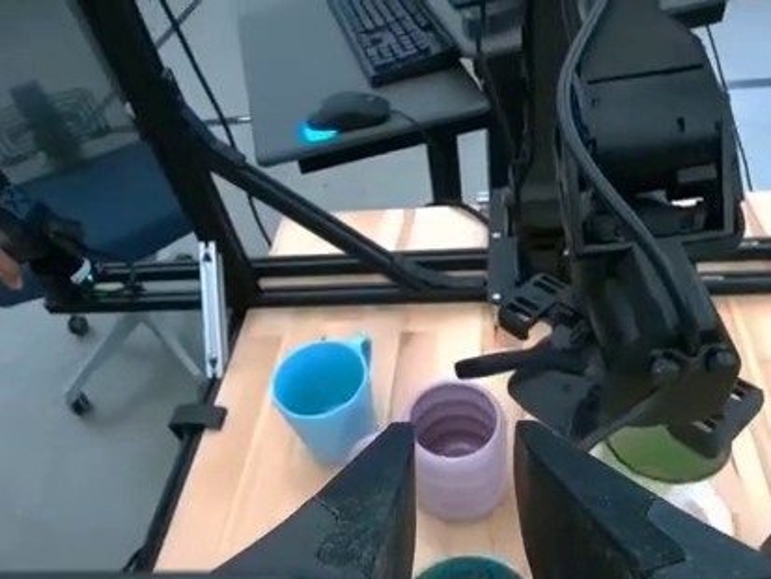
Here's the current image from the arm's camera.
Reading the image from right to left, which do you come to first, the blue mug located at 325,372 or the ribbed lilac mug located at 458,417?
The ribbed lilac mug.
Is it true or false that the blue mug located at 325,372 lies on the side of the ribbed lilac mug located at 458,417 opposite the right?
True.
